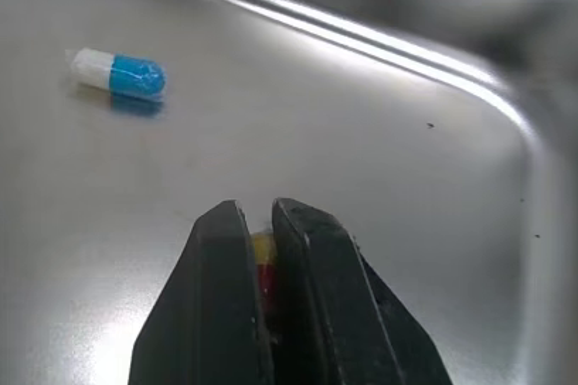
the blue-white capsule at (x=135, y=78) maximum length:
2 cm
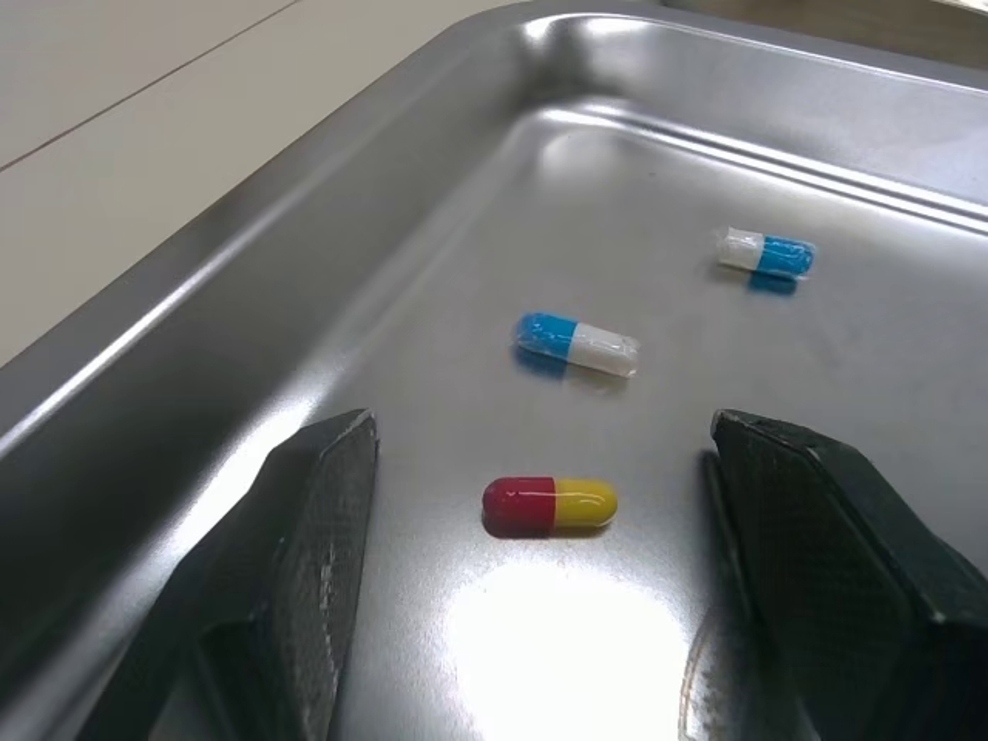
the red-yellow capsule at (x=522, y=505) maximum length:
2 cm
